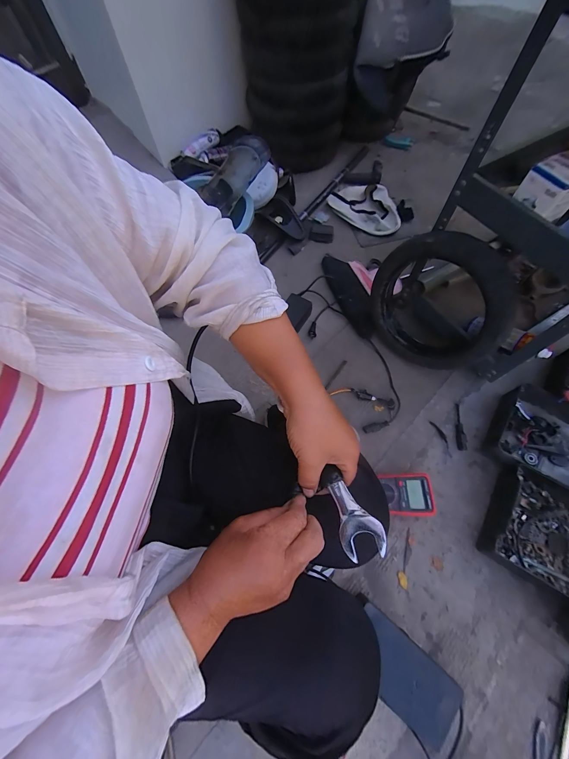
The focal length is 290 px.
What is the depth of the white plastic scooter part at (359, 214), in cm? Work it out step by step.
Edge pixels: (328, 205), (396, 205)
Physical size across the line of sight ≈ 26.5 cm
Size in the image = 396 - 328 = 68 px
Depth = focal length · physical size / size in the image = 290 · 26.5 / 68 = 113.0 cm
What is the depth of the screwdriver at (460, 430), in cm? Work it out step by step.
Edge pixels: (456, 403), (464, 451)
Physical size across the line of sight ≈ 13.0 cm
Size in the image = √((464 - 456)² + (451 - 403)²) = 49 px
Depth = focal length · physical size / size in the image = 290 · 13.0 / 49 = 76.9 cm
